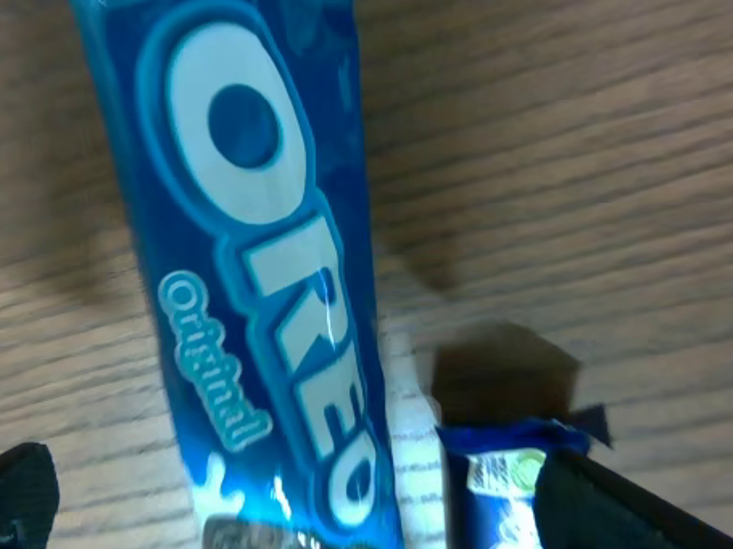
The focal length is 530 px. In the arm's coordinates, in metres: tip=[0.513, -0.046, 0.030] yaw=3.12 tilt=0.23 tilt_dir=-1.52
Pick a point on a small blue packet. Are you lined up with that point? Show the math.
Small blue packet: pixel (498, 496)
Spot straight below the gripper: (285, 471)
Error right in the picture ≈ 0.049 m
Error up in the picture ≈ -0.020 m
Picture right, in the arm's axes = (cos(yaw), sin(yaw)) = (cos(3.12), sin(3.12)) = (-1.000, 0.022)
Picture up, in the arm's axes = (-sin(yaw), cos(yaw)) = (-0.022, -1.000)
Move = error right * picture right + error up * picture up = 0.049 * (-1.000, 0.022) + (-0.020) * (-0.022, -1.000) = (-0.049, 0.021) m
Goal = tip + move = (0.513, -0.046) + (-0.049, 0.021) = (0.464, -0.025) m
Distance to move = sqrt((-0.049)^2 + 0.021^2) = 0.053 m
Lined up (within 0.02 m)? 0.053 >= 0.02, so no
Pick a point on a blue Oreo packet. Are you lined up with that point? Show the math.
Blue Oreo packet: pixel (253, 272)
Spot straight below the gripper: (285, 471)
Error right in the picture ≈ -0.005 m
Error up in the picture ≈ 0.038 m
Picture right, in the arm's axes = (cos(yaw), sin(yaw)) = (cos(3.12), sin(3.12)) = (-1.000, 0.022)
Picture up, in the arm's axes = (-sin(yaw), cos(yaw)) = (-0.022, -1.000)
Move = error right * picture right + error up * picture up = -0.005 * (-1.000, 0.022) + 0.038 * (-0.022, -1.000) = (0.004, -0.038) m
Goal = tip + move = (0.513, -0.046) + (0.004, -0.038) = (0.517, -0.084) m
Distance to move = sqrt(0.004^2 + (-0.038)^2) = 0.038 m
Lined up (within 0.02 m)? 0.038 >= 0.02, so no
